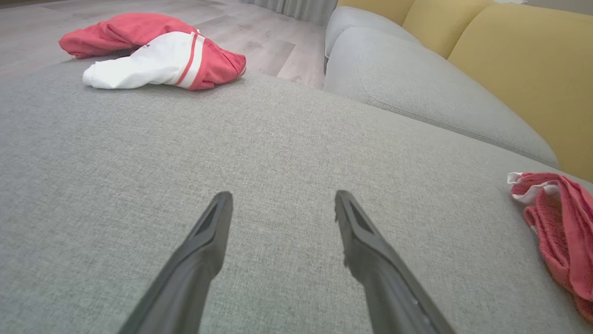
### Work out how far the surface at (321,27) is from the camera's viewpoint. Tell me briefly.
The estimated depth of the surface at (321,27) from the camera is 128.7 inches.

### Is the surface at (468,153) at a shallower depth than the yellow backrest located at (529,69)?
yes

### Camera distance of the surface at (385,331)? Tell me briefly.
From the lens, the surface at (385,331) is about 2.5 inches away.

